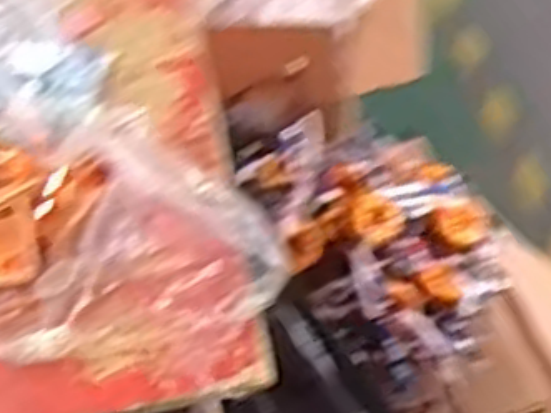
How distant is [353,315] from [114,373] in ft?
1.257

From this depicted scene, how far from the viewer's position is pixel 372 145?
4.569 feet

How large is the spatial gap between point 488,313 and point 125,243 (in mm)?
535

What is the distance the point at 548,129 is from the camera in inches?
82.82

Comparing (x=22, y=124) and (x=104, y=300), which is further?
(x=22, y=124)

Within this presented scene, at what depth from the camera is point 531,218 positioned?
1.915 metres

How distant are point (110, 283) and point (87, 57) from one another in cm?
27.1

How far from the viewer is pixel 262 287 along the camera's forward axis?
79.7 cm

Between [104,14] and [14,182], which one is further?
[104,14]

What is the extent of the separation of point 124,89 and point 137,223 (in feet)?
0.652

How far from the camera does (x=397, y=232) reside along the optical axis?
46.45 inches

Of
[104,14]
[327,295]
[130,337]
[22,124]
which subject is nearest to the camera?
[130,337]

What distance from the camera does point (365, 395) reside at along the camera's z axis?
1077 mm

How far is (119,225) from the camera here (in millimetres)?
841

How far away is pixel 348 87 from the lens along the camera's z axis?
1824 mm

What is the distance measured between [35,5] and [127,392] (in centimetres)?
43.6

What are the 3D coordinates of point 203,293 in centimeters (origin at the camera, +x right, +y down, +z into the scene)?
(-5.5, 6.7, 81.8)

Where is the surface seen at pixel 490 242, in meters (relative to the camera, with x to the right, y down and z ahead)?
(0.255, 0.043, 1.264)

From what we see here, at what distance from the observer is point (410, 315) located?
1.157 m

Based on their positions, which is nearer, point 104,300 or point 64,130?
point 104,300

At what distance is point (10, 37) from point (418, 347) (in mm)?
542

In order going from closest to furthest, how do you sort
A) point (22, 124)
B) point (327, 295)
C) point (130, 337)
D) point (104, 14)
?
point (130, 337) < point (22, 124) < point (104, 14) < point (327, 295)

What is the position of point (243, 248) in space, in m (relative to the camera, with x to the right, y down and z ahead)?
(-0.024, 0.032, 0.801)
